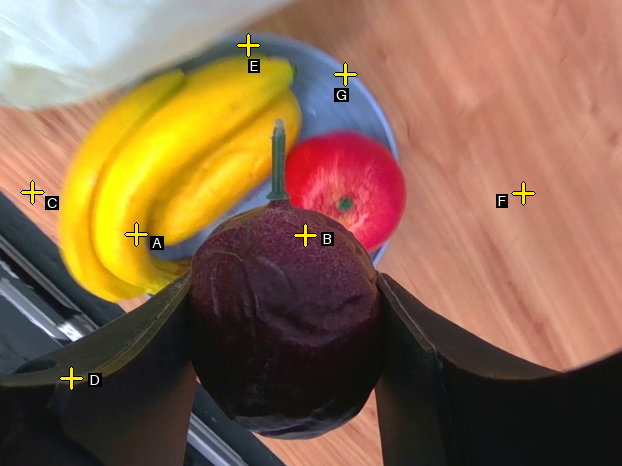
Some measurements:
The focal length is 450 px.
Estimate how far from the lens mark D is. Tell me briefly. 6.0 centimetres.
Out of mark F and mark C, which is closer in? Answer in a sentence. Mark C is nearer.
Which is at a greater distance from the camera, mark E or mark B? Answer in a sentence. Mark E, it's more distant.
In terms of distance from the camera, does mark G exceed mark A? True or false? true
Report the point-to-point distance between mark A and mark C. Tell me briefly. Around 12.0 centimetres, point to point.
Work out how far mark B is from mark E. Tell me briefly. ~17.6 centimetres
